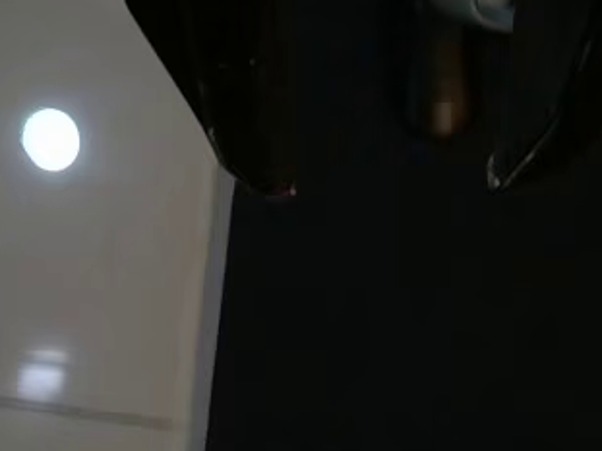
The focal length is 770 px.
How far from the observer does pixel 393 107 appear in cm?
61.7

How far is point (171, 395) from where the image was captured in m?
0.675

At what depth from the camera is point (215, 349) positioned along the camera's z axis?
66.8 cm

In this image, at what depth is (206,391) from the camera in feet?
2.202
